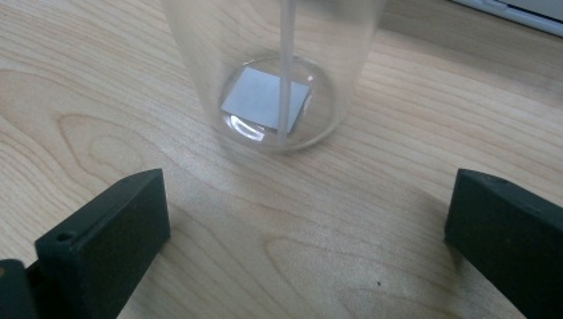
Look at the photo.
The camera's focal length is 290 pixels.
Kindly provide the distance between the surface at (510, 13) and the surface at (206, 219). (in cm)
Roughly 17.1 cm.

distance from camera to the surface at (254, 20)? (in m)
Roughly 0.146 m.

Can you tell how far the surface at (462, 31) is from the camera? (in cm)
Roughly 14.1 cm.

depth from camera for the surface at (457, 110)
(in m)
Roughly 0.120 m.

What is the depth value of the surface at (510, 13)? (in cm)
Roughly 14.0 cm.

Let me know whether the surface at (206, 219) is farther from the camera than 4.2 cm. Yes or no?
Yes.

